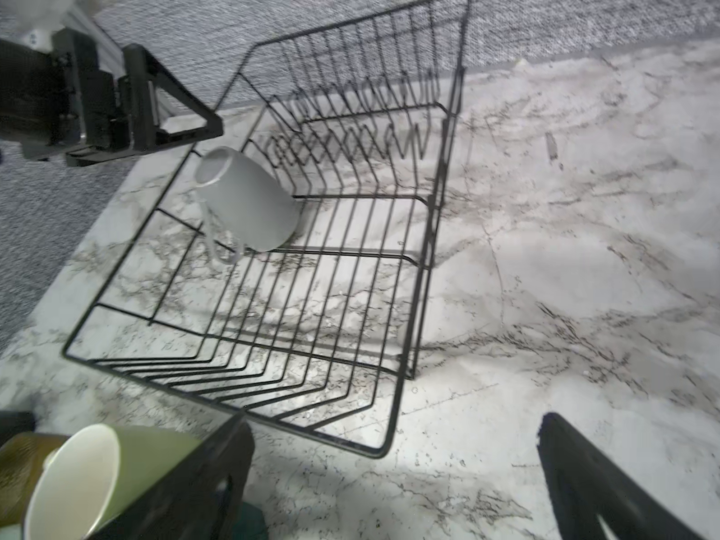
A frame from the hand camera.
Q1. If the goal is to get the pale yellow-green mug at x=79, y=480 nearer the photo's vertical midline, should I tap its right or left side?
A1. Left

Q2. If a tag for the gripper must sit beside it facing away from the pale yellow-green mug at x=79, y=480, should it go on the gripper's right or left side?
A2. Right

